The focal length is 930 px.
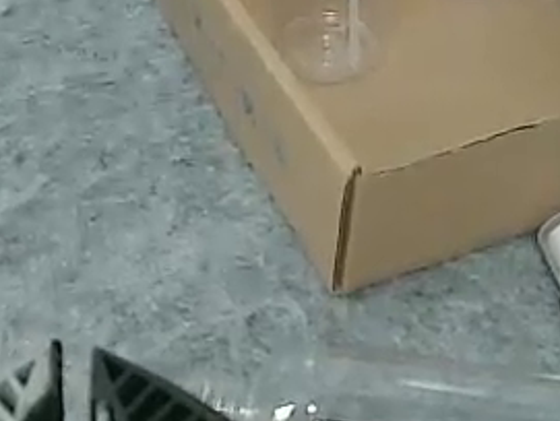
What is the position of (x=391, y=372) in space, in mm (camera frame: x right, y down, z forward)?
(36, 53, 314)

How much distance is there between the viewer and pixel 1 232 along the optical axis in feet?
1.201

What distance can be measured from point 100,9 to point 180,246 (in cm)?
15.6

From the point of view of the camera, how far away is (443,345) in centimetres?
31.9

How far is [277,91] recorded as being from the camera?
315 millimetres

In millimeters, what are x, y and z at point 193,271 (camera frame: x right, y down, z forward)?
(-33, 23, 349)

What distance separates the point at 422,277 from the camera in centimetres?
33.7

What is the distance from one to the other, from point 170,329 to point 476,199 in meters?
0.114

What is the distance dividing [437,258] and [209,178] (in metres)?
0.099

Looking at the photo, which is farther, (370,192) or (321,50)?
(321,50)

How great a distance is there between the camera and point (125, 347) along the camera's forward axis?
0.327 m

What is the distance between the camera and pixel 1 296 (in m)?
0.345

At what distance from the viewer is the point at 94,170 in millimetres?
386

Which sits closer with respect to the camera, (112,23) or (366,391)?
(366,391)

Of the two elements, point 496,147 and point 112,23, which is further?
point 112,23

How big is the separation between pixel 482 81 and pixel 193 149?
0.125 meters

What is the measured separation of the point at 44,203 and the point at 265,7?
13.7 cm

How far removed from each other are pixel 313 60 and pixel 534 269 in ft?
0.442

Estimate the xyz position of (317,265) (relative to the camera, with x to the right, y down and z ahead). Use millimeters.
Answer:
(13, 20, 339)

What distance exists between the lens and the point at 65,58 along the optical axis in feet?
1.409

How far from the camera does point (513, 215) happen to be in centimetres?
32.8
